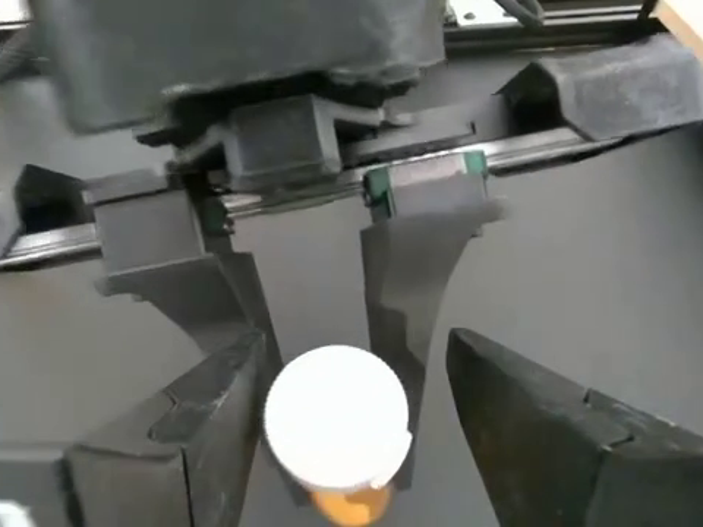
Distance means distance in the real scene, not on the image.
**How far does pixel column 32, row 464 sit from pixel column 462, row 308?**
0.226 m

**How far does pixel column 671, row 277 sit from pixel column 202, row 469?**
0.268 m

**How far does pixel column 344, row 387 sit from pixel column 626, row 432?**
0.045 m

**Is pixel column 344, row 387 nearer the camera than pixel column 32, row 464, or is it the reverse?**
Pixel column 32, row 464

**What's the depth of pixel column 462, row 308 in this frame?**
0.244 m

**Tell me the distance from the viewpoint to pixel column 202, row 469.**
0.061 m

